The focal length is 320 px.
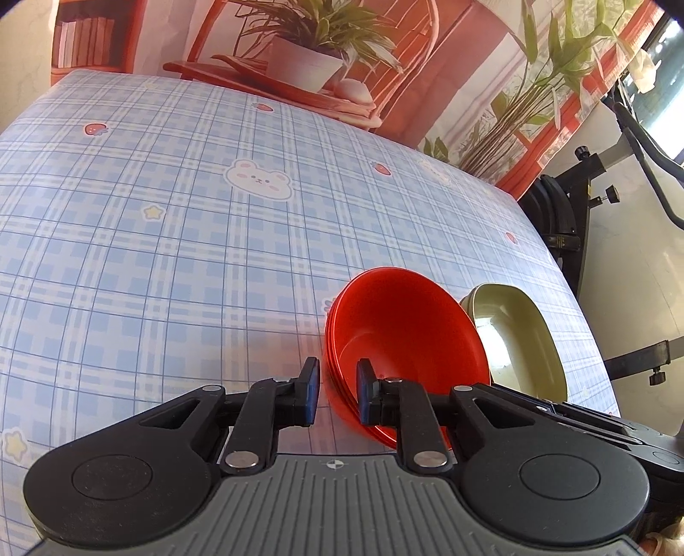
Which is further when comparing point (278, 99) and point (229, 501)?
point (278, 99)

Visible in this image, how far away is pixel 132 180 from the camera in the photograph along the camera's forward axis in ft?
0.67

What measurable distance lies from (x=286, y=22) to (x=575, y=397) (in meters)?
0.69

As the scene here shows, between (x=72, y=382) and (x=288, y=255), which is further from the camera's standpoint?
(x=288, y=255)

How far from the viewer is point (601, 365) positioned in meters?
0.41

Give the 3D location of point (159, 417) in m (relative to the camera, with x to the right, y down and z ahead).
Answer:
(-0.047, 0.034, 0.072)

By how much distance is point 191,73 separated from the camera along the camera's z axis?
1.398 ft

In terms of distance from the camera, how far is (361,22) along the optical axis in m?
0.39

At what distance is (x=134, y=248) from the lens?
17.7 cm

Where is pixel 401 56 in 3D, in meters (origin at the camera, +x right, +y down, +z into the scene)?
(0.119, -0.420, 0.458)

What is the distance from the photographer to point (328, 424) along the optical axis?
176 mm

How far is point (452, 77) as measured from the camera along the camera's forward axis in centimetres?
50.0

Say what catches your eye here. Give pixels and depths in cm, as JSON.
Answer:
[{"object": "green plate", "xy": [521, 342], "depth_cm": 28.9}, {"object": "red bowls", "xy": [406, 337], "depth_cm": 21.2}]

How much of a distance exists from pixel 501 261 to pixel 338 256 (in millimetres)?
262

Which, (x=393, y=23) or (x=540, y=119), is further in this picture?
(x=540, y=119)

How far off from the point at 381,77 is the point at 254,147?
1.192 ft

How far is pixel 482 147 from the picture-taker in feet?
2.16

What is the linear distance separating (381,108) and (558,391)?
57.1cm
